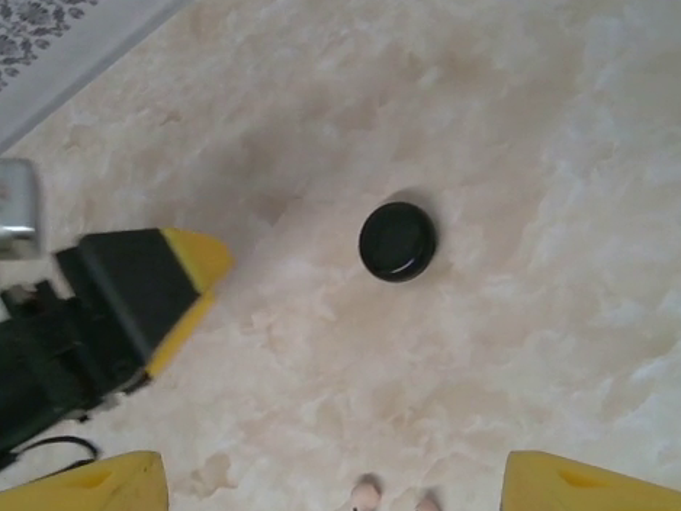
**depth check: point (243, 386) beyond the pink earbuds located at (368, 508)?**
Yes.

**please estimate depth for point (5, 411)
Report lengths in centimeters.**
23.6cm.

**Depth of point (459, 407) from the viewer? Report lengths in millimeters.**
315mm.

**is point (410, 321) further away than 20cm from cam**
Yes.

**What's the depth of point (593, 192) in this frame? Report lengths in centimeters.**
30.2cm.

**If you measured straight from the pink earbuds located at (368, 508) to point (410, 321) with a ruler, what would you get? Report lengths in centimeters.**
11.1cm.

